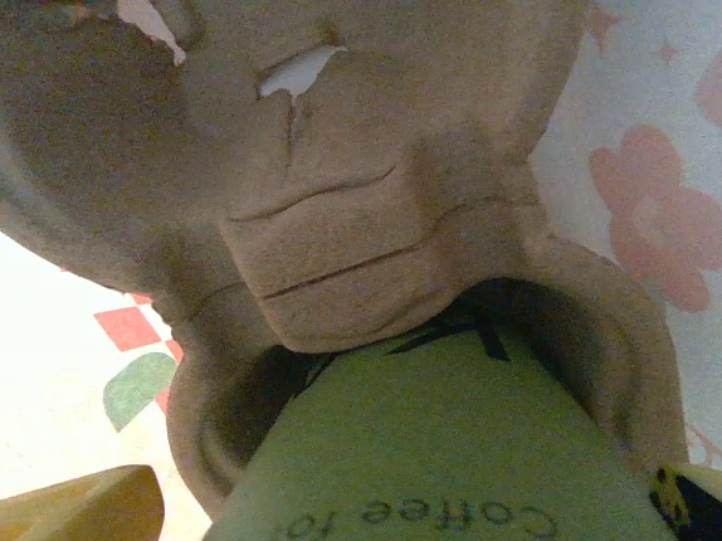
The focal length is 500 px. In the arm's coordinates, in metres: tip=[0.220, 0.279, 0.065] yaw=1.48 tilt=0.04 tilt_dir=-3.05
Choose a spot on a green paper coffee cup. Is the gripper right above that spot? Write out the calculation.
Green paper coffee cup: pixel (429, 447)
Going straight down, the gripper lands at: (404, 348)
Offset right in the picture ≈ 0.004 m
Offset up in the picture ≈ 0.027 m, ignoring height (the point only appears below the landing spot because of the viewpoint)
Picture right, in the arm's axes = (cos(yaw), sin(yaw)) = (cos(1.48), sin(1.48)) = (0.091, 0.996)
Picture up, in the arm's axes = (-sin(yaw), cos(yaw)) = (-0.996, 0.091)
Move = offset right * picture right + offset up * picture up = 0.004 * (0.091, 0.996) + 0.027 * (-0.996, 0.091) = (-0.027, 0.006) m
New position = tip + move = (0.220, 0.279) + (-0.027, 0.006) = (0.193, 0.285) m
Length of the move = sqrt((-0.027)^2 + 0.006^2) = 0.028 m
Lined up (within 0.02 m)? 0.028 >= 0.02, so no
